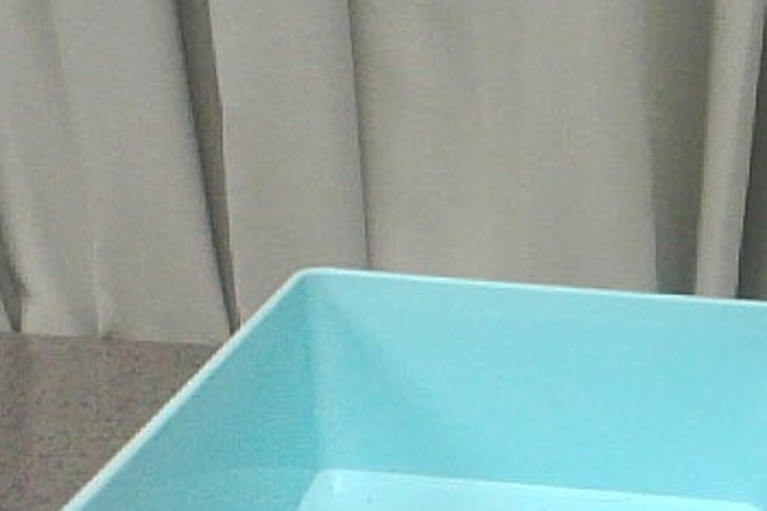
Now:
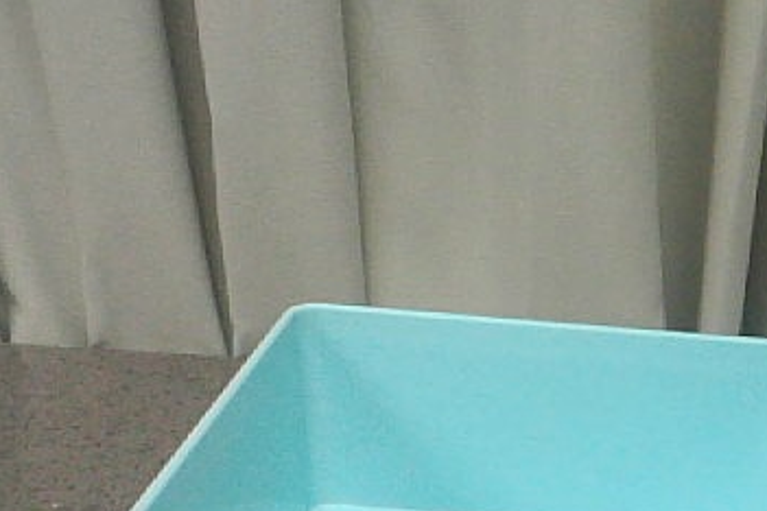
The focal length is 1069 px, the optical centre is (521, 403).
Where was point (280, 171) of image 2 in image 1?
[287, 160]
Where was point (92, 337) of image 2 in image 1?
[101, 327]
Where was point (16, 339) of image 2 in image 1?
[27, 329]
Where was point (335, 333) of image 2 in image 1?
[338, 297]
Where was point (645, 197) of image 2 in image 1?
[640, 187]
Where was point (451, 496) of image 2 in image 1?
[453, 461]
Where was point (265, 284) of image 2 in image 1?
[271, 272]
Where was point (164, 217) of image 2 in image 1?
[174, 206]
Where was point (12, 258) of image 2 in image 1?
[24, 248]
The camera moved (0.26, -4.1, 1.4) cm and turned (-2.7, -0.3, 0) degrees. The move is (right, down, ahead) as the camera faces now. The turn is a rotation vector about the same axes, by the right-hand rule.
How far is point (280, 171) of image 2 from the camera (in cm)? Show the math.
Match in image 1: (287, 160)
Lens distortion: small
With the camera's turn undone = (287, 160) rotated by (2.7, 0.3, 0) degrees = (290, 107)
Shift in y = 107 - 171 = -64 px
Pixels from centre = 107 - 403 = -296 px
Depth = (focal length · move down - pixels from centre · move ahead) / shift = (1069 · (-4.1) - (-296) · 1.4) / (-64) = (-4382.9 - (-414.4)) / (-64) = -3968.5 / (-64) = 62.0 cm
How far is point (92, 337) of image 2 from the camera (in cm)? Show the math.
Match in image 1: (101, 327)
Lens distortion: small
With the camera's turn undone = (101, 327) rotated by (2.7, 0.3, 0) degrees = (106, 276)
Shift in y = 276 - 337 = -61 px
Pixels from centre = 276 - 403 = -127 px
Depth = (focal length · move down - pixels from centre · move ahead) / shift = (1069 · (-4.1) - (-127) · 1.4) / (-61) = (-4382.9 - (-177.8)) / (-61) = -4205.1 / (-61) = 68.9 cm
